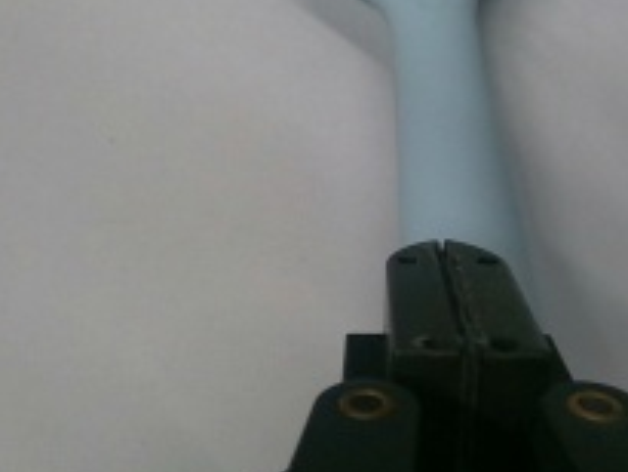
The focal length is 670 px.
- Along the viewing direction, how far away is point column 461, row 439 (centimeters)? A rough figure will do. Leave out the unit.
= 7
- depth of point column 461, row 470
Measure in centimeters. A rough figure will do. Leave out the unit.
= 7
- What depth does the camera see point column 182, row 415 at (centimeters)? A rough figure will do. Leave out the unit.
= 16
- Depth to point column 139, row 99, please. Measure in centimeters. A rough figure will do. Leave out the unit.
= 18
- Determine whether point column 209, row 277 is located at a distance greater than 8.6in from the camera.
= No
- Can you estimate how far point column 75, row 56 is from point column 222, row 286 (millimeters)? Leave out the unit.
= 80
